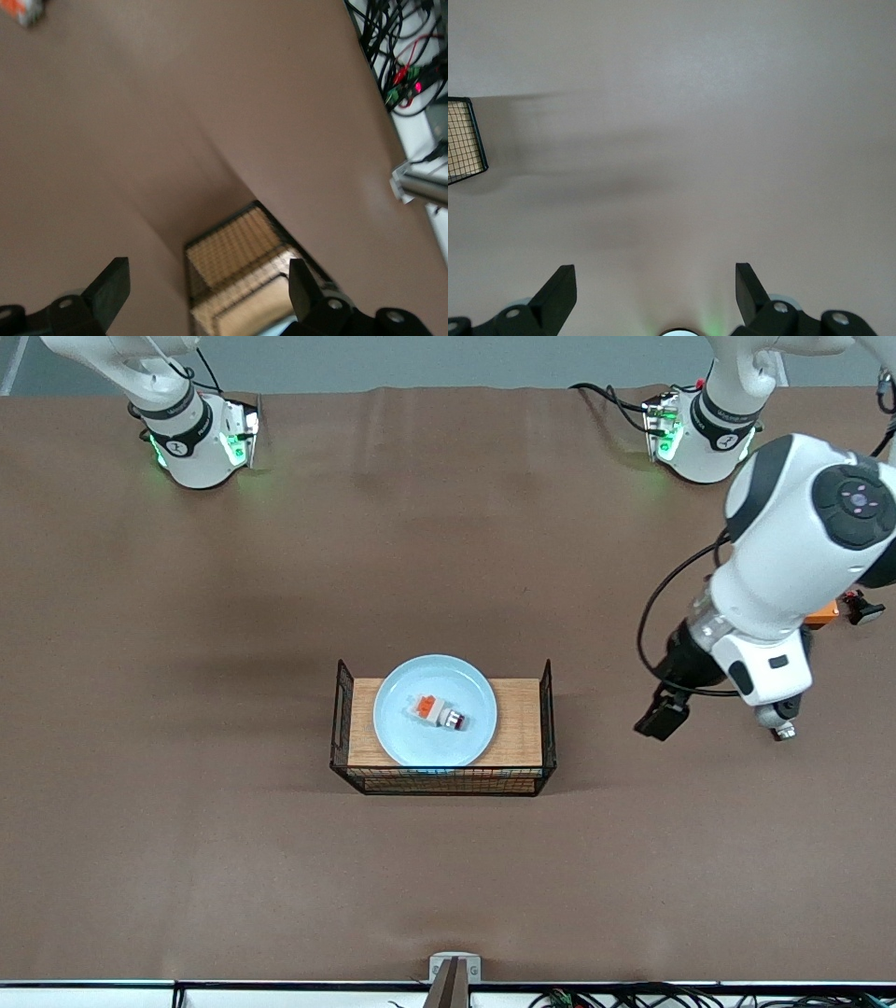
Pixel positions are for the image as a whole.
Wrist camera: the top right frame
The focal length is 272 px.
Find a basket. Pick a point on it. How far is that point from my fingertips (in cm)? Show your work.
Where the fingertips would meet: pixel (656, 267), depth ≈ 16.4 cm
Basket: pixel (463, 140), depth ≈ 56.8 cm
Forward = object depth - fingertip depth = 56.8 - 16.4 = 40.4 cm
Right of the fingertips ≈ -43.4 cm
Down from the fingertips ≈ -12.1 cm
Straight-line distance = sqrt(forward^2 + right^2 + down^2) = sqrt(40.4^2 + (-43.4)^2 + (-12.1)^2) = 60.5 cm
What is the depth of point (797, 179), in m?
0.62
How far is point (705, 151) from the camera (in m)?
0.60
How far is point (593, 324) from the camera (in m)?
0.72
